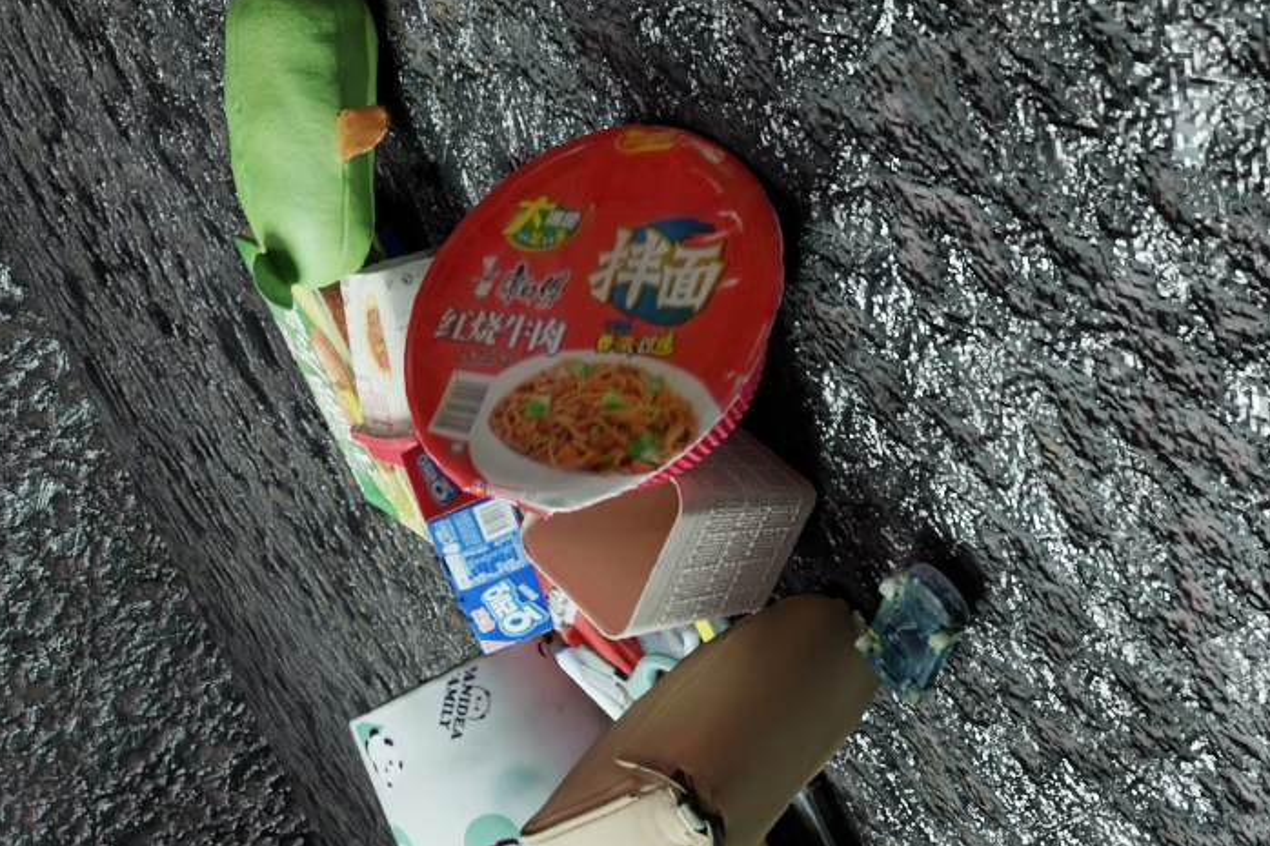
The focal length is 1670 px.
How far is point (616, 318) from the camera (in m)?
0.736
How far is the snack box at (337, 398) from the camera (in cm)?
117.7
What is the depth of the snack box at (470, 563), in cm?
107.6
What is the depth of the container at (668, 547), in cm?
83.9
